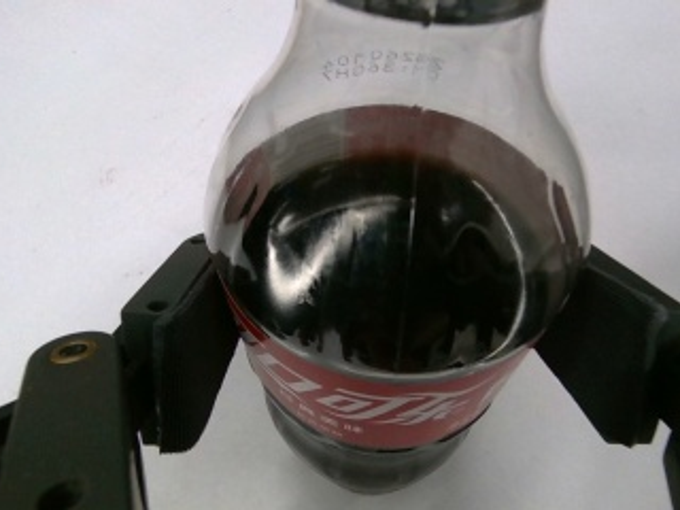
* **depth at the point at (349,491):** 6 inches
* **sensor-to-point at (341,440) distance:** 4 inches
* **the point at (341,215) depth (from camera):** 3 inches
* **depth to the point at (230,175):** 3 inches
